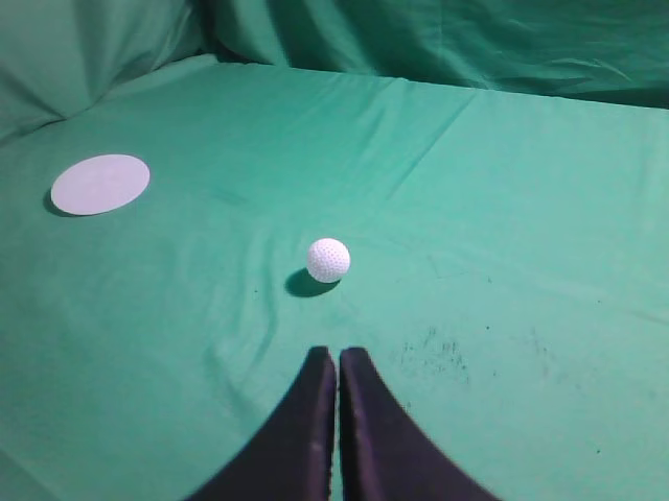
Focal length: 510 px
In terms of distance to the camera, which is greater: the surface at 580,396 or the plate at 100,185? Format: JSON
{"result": "plate at 100,185"}

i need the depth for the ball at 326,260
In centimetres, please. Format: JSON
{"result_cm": 44.1}

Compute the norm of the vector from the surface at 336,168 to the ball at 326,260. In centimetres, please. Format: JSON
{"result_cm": 21.3}

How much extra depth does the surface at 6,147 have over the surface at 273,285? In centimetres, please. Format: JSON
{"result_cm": 32.9}

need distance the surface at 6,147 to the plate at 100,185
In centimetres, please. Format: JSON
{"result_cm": 26.9}

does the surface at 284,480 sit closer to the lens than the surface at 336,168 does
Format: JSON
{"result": true}

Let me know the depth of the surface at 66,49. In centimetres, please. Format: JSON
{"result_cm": 82.5}

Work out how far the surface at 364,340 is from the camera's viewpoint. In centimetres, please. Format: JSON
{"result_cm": 41.2}

